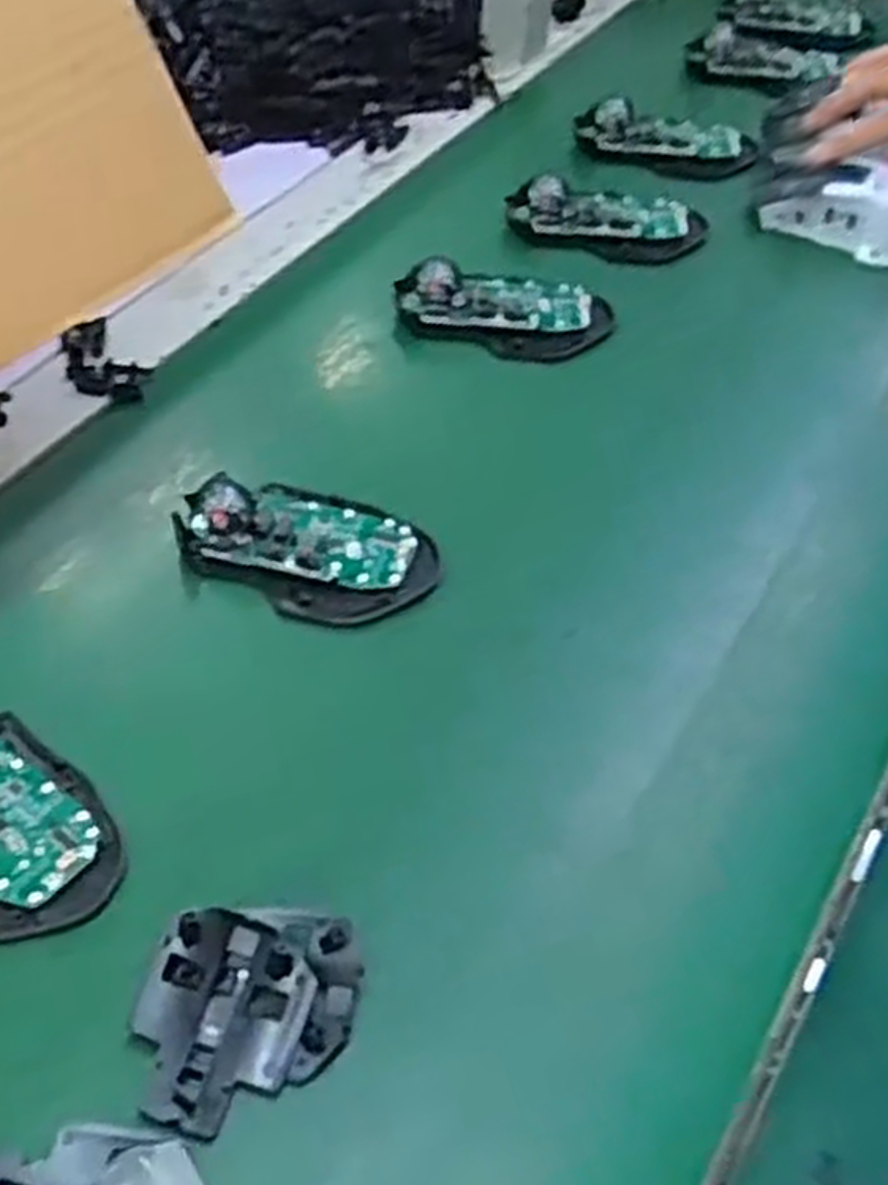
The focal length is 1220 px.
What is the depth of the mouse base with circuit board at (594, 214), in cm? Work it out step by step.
Opposite edges: (505, 199), (704, 243)
True size ≈ 11.9 cm
Size in pixels = √((704 - 505)² + (243 - 199)²) = 204 px
Depth = focal length · true size / size in pixels = 1220 · 11.9 / 204 = 71.2 cm
